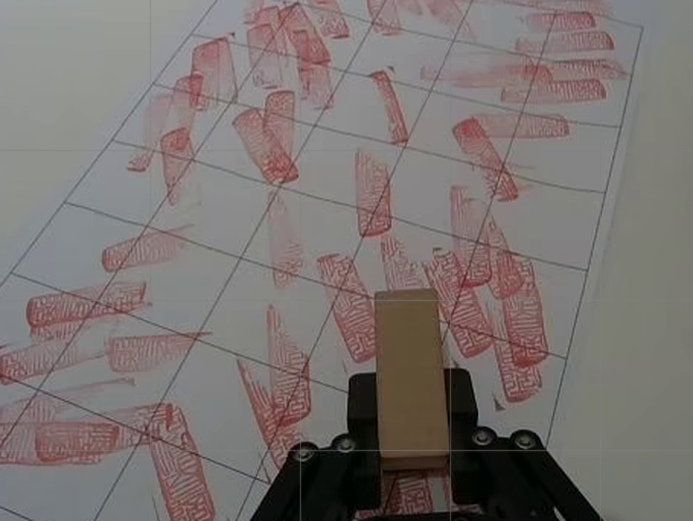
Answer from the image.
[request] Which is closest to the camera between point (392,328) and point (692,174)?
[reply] Point (392,328) is closer.
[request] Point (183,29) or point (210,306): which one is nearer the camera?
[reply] Should be point (210,306).
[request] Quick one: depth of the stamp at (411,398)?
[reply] 0.160 meters.
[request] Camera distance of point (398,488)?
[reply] Somewhere near 0.175 meters.
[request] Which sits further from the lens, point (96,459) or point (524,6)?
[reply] Point (524,6) is further away.
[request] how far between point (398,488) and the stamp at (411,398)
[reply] About 0.033 meters apart.
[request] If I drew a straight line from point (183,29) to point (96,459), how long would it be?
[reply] 0.191 meters
